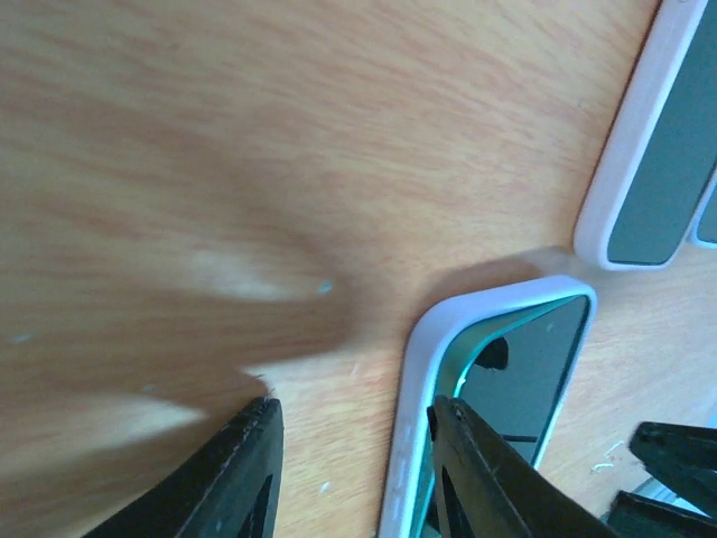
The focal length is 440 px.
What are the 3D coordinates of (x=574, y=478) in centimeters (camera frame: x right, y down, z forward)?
(13.3, 12.9, 26.4)

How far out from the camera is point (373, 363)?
0.11 meters

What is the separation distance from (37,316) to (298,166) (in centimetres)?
4.7

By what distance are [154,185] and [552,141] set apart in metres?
0.11

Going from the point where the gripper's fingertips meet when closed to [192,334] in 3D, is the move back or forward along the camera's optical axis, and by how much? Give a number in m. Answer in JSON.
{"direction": "back", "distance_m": 0.017}

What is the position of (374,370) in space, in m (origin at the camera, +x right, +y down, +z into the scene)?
(0.005, 0.027, 0.113)

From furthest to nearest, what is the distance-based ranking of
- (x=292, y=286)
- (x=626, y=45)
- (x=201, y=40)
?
1. (x=626, y=45)
2. (x=292, y=286)
3. (x=201, y=40)

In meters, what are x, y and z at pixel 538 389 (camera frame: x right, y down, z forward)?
(0.061, 0.041, 0.145)

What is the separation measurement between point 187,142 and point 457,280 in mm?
80

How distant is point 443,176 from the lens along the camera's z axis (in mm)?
103

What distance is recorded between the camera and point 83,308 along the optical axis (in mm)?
66

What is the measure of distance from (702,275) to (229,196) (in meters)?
0.31

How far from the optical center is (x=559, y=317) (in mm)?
133

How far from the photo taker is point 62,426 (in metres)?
0.07

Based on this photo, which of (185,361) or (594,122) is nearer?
(185,361)

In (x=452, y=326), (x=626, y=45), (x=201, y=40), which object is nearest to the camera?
(x=201, y=40)

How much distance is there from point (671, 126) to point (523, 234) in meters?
0.06

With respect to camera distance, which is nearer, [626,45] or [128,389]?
[128,389]

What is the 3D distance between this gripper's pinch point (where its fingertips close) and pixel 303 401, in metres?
0.01

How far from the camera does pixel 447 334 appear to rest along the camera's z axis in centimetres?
10.8

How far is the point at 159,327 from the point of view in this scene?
0.07 m

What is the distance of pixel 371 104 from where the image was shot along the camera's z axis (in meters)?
0.08

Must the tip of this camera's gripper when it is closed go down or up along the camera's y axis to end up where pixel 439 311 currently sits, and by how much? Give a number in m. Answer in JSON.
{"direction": "up", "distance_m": 0.022}

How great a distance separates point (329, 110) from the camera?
79mm

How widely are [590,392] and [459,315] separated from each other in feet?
0.52

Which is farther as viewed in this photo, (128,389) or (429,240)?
(429,240)

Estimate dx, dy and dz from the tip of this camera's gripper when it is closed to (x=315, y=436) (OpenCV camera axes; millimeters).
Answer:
(-10, 9, 13)
